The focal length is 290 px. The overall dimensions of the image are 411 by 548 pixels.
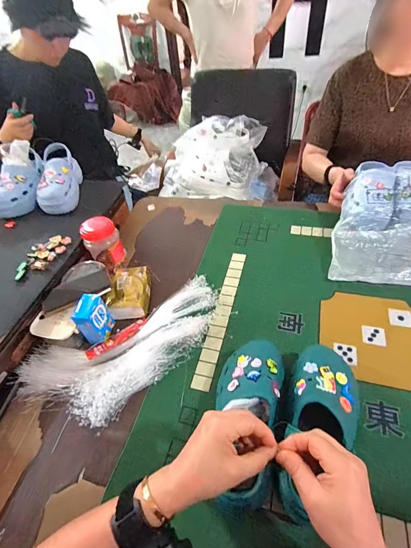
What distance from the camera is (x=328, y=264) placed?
0.754 metres

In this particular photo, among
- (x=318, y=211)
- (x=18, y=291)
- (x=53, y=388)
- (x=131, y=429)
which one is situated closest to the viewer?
(x=131, y=429)

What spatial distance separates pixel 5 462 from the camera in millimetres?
541

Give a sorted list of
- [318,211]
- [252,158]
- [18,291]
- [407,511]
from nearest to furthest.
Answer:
[407,511]
[18,291]
[318,211]
[252,158]

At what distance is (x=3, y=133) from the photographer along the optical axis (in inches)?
38.09

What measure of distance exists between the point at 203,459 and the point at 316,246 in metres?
0.652

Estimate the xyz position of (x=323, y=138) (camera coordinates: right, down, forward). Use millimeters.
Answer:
(418, -481, 1042)

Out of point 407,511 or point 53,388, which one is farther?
point 53,388

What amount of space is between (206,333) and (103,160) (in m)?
0.935

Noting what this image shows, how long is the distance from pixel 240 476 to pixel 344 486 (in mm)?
101

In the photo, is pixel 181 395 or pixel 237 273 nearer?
pixel 181 395

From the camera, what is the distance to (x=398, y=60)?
856mm

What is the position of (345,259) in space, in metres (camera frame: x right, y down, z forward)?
(0.352, -0.038, 0.741)

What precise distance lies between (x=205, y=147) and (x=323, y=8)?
1452 mm

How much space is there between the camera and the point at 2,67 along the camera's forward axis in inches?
34.43

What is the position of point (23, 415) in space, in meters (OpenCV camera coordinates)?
(-0.366, 0.285, 0.592)

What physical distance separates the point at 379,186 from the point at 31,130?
3.520 feet

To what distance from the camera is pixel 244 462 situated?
0.315 m

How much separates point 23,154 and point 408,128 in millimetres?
1212

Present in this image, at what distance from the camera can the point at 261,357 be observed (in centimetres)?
52.3

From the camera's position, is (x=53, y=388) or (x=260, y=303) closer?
(x=53, y=388)

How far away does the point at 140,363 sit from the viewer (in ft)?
2.040

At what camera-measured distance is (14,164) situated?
896 mm
